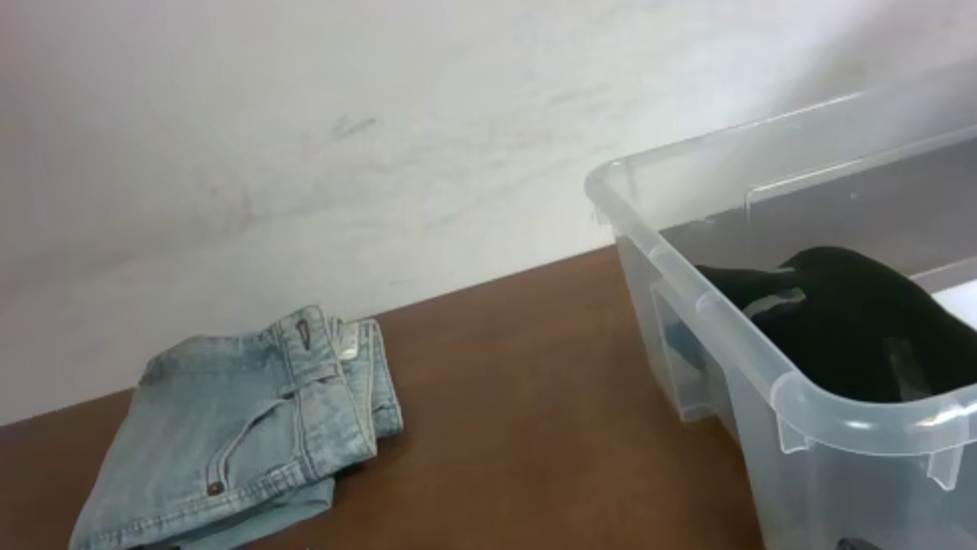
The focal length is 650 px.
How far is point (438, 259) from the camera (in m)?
0.62
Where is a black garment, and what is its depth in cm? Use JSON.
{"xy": [863, 332], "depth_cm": 31.0}
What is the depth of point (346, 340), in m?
0.52
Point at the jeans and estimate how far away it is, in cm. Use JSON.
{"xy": [265, 408], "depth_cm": 47.1}
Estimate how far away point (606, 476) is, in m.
0.36
